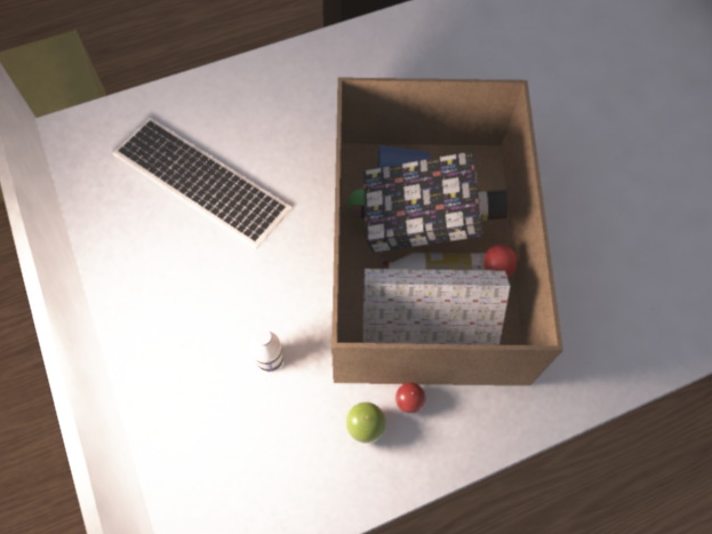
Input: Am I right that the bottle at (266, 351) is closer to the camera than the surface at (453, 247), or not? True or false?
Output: True
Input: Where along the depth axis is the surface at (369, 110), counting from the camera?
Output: Around 1.48 metres
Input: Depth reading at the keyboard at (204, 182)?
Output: Around 1.52 metres
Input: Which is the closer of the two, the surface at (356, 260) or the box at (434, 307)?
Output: The box at (434, 307)
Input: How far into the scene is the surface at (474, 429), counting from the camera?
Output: Around 1.30 metres
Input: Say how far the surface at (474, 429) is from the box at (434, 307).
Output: Around 0.26 metres
